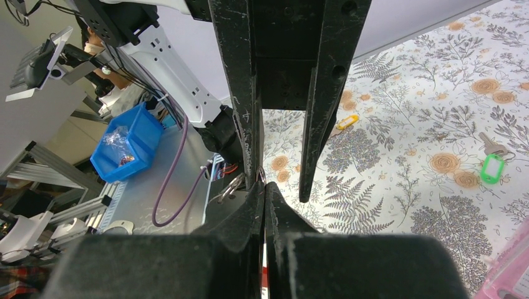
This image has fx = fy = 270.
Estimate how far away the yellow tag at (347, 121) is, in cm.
57.4
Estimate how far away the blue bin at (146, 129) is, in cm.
82.4
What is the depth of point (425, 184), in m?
0.41
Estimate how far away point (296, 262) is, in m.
0.03
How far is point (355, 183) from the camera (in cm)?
47.1
